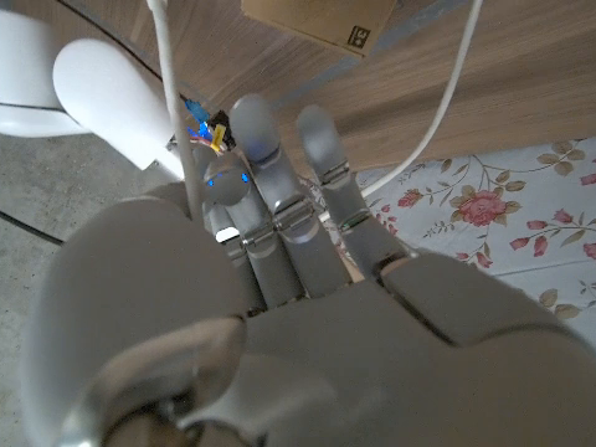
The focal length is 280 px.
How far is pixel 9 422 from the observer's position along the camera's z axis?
0.52 meters

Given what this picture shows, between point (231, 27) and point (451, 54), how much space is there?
0.29 meters

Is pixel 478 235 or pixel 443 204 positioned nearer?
pixel 478 235

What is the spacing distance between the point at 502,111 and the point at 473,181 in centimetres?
12.0

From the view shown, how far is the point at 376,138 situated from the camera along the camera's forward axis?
22.00 inches

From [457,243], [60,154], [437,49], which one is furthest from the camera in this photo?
[60,154]

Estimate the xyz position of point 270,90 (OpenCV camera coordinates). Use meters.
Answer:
(-0.055, -0.226, 0.513)

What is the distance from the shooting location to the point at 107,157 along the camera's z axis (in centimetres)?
64.6

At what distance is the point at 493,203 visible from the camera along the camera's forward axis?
1.600 ft

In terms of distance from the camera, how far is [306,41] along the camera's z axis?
401 mm

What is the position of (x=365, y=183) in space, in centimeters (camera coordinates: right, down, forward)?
(15.5, -8.8, 70.0)

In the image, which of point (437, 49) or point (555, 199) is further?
point (555, 199)

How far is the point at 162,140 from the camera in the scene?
0.25 metres

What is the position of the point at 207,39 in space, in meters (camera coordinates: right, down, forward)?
(-0.149, -0.277, 0.439)

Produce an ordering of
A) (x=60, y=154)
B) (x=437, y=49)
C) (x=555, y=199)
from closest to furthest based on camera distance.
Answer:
(x=437, y=49), (x=555, y=199), (x=60, y=154)

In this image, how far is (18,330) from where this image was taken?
1.730 ft

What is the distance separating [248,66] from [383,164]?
335 mm

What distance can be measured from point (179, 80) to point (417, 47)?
444mm

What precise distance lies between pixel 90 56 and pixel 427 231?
542 mm

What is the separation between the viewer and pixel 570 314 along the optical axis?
0.38 metres

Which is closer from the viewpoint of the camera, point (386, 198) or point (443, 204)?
point (443, 204)

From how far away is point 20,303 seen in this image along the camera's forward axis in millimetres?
530

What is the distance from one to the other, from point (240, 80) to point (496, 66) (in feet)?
1.22
